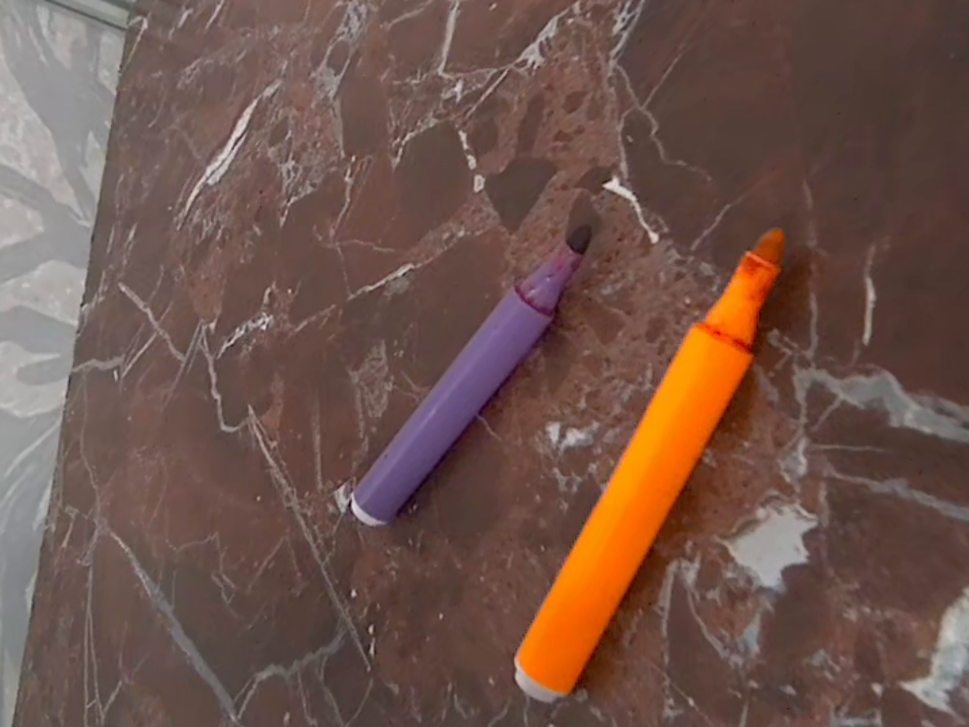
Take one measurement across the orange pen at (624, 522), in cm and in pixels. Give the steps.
Real span ≈ 12.2 cm
Edge pixels: (530, 695), (781, 234)
Span in the image = √((781 − 530)² + (695 − 234)²) = 525 px
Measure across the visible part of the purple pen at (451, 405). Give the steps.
Real span ≈ 12.0 cm
Edge pixels: (360, 521), (590, 229)
Span in the image = √((590 − 360)² + (521 − 229)²) = 372 px
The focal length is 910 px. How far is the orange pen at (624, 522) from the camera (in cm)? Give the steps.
Depth = focal length × real span ÷ span in the image = 910 × 12.2 ÷ 525 = 21.1 cm
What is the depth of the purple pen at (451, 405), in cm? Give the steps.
Depth = focal length × real span ÷ span in the image = 910 × 12.0 ÷ 372 = 29.4 cm
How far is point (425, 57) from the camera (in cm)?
35.9
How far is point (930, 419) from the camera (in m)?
0.179
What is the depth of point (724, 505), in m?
0.212
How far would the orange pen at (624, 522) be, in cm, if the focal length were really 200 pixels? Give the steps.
Depth = focal length × real span ÷ span in the image = 200 × 12.2 ÷ 525 = 4.6 cm
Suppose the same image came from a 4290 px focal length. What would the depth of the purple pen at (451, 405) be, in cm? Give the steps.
Depth = focal length × real span ÷ span in the image = 4290 × 12.0 ÷ 372 = 138.4 cm
